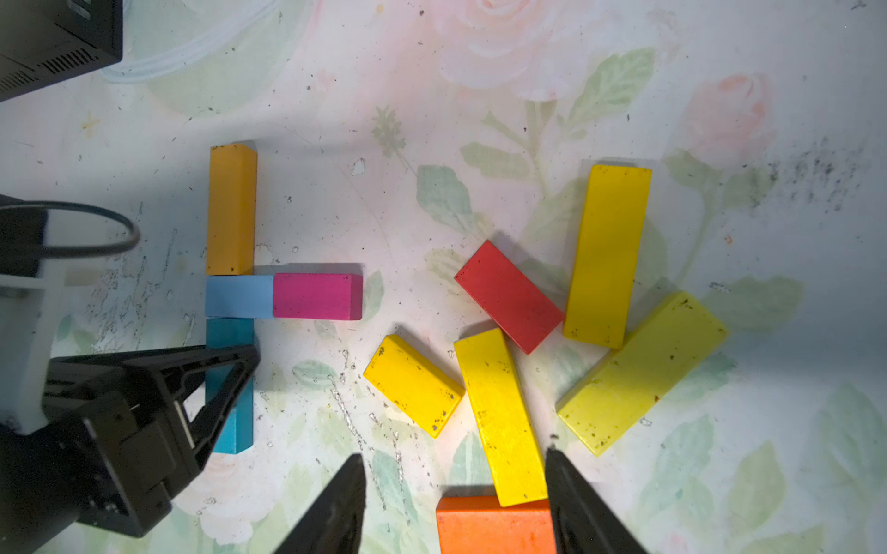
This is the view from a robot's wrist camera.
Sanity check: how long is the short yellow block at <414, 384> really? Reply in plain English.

Physically, the short yellow block at <414, 384> is about 5.8 centimetres in length.

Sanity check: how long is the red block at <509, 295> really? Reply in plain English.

Physically, the red block at <509, 295> is about 5.9 centimetres in length.

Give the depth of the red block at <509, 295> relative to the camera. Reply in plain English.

Looking through the camera, the red block at <509, 295> is about 17.8 centimetres away.

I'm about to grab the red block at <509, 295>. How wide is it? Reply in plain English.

For the red block at <509, 295>, the width is 2.9 centimetres.

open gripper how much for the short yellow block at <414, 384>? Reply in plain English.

The estimated width of the short yellow block at <414, 384> is 3.3 centimetres.

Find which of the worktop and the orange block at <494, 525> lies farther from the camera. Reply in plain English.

Comparing how far the worktop and the orange block at <494, 525> are from the camera, the farther is the worktop.

